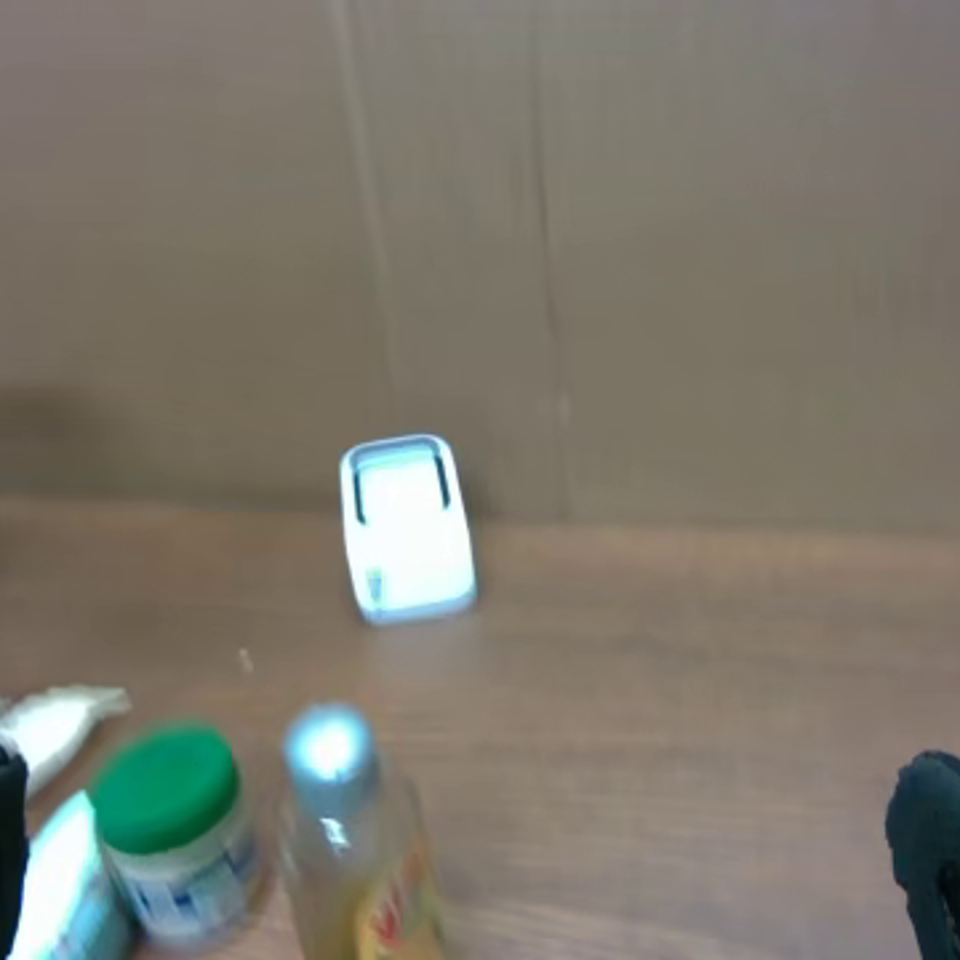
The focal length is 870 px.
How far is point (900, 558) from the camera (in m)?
0.640
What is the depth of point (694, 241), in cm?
61.2
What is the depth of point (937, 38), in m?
0.515
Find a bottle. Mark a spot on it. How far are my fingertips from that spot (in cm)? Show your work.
Where the fingertips would meet: pixel (478, 793), depth ≈ 9.5 cm
Bottle: pixel (356, 844), depth ≈ 31.0 cm
Forward = object depth - fingertip depth = 31.0 - 9.5 = 21.5 cm
Right of the fingertips ≈ -4.4 cm
Down from the fingertips ≈ 9.7 cm
Total distance = √(forward² + right² + down²) = √(21.5² + (-4.4)² + 9.7²) = 24.0 cm
